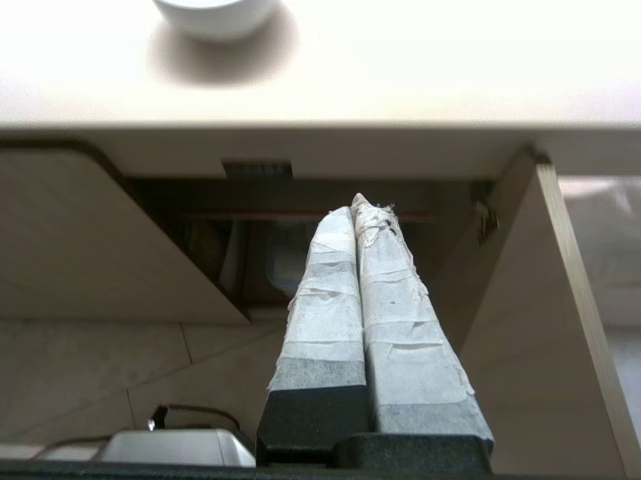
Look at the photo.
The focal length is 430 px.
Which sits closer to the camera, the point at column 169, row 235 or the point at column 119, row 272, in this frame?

the point at column 169, row 235

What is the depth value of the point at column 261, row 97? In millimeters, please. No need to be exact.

approx. 351 mm

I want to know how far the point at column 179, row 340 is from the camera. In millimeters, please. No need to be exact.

approx. 1207 mm

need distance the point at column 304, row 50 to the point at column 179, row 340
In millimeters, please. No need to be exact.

approx. 1023 mm

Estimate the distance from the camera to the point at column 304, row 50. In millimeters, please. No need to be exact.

approx. 367 mm

